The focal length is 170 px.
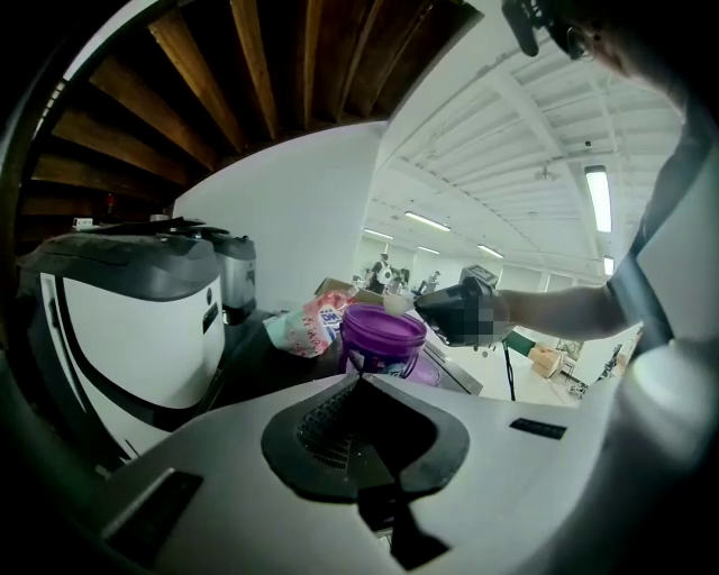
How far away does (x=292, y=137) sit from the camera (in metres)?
1.080

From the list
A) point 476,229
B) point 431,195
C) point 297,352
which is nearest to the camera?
point 297,352

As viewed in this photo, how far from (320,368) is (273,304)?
123.7 cm

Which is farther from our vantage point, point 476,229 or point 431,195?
point 476,229

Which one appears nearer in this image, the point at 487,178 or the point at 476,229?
the point at 487,178

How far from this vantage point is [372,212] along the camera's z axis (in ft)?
13.731

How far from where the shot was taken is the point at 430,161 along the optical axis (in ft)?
5.948

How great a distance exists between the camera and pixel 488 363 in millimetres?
2074

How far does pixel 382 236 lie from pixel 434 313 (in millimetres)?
5578

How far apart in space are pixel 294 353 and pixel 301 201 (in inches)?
51.13

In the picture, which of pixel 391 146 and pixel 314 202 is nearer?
pixel 314 202

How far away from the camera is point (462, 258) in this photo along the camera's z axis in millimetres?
5317

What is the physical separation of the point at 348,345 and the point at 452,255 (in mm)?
6388

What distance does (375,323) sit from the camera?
1.353ft

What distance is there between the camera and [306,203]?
1.303 metres

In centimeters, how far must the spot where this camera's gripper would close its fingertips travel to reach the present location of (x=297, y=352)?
33.8

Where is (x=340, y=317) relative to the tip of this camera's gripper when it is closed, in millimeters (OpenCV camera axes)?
(-56, 28, 374)

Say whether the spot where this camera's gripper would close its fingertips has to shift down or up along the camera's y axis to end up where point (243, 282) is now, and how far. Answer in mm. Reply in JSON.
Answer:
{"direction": "up", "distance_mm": 96}

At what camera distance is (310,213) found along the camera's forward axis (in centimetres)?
133.9

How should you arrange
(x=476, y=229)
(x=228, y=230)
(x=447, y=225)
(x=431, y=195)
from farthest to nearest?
(x=447, y=225)
(x=476, y=229)
(x=431, y=195)
(x=228, y=230)

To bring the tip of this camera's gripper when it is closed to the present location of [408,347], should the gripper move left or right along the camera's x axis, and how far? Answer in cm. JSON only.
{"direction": "right", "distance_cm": 7.6}

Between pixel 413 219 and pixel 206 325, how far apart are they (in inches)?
173.44

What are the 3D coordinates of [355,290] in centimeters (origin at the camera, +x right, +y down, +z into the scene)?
(-0.6, 0.3, 49.2)

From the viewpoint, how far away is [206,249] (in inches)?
15.65

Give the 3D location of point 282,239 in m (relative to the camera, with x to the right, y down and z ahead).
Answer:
(-0.623, -0.411, 1.315)

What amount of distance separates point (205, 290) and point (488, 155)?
8.368ft

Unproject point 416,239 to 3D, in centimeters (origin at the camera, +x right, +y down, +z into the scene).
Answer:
(198.2, -167.6, 545.3)
